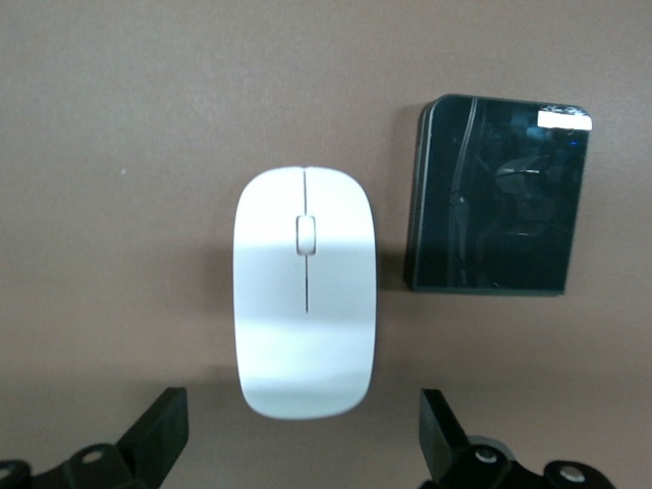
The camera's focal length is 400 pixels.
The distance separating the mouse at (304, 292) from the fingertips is 46mm.
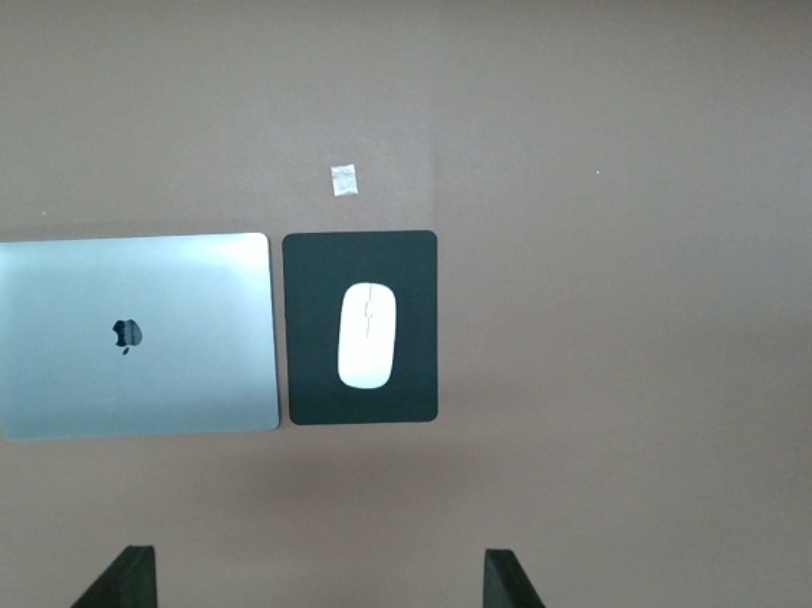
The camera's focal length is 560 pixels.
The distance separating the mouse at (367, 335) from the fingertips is 439mm.
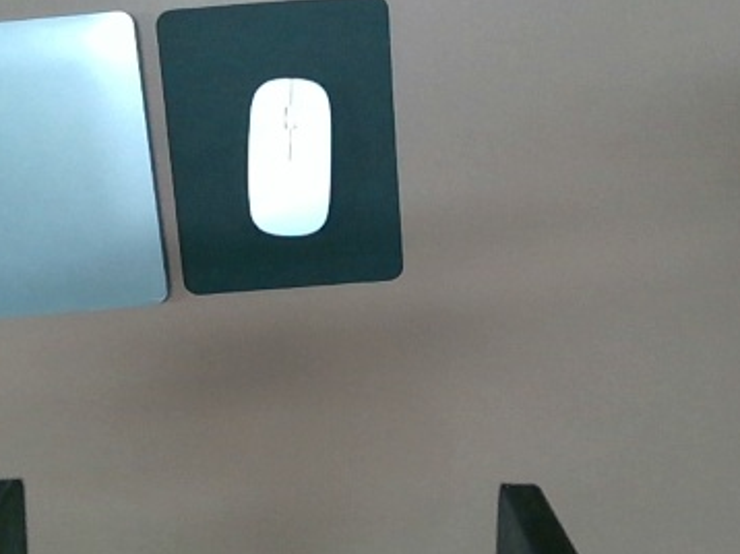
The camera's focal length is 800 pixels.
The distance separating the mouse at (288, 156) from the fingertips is 420mm.
